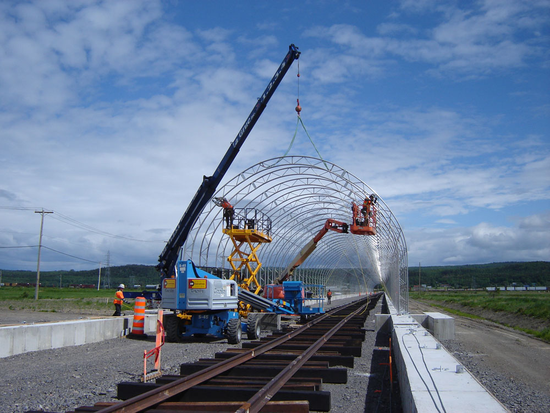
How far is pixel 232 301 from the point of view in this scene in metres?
16.2

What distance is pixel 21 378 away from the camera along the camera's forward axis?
893cm

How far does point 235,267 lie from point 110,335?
7256mm

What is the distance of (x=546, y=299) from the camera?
46.5 metres

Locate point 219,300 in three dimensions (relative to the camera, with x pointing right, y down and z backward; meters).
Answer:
(-1.75, 2.95, -15.19)

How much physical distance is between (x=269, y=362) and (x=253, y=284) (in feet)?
49.9

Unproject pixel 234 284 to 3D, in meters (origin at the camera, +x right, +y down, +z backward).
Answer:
(-1.38, 2.67, -16.53)

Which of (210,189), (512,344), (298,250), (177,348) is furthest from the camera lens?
(298,250)

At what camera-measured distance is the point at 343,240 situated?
179ft

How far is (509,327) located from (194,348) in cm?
2372

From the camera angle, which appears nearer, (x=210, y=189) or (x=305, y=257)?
(x=210, y=189)

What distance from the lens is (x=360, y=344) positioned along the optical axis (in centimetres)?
1352

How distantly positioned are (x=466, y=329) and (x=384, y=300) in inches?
1422

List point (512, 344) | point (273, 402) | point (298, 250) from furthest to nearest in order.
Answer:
point (298, 250) > point (512, 344) > point (273, 402)

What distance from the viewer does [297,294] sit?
77.7 ft

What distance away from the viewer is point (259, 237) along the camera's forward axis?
21953 mm

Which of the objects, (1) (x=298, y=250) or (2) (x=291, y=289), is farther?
(1) (x=298, y=250)

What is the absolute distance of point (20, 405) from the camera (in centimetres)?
699

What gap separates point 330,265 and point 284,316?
40.2m

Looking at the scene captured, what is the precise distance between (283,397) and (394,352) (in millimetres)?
6666

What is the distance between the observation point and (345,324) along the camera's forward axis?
66.9 feet

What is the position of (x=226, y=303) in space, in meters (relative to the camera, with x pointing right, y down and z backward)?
(-1.56, 3.12, -15.70)

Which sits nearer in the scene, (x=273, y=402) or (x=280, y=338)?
(x=273, y=402)
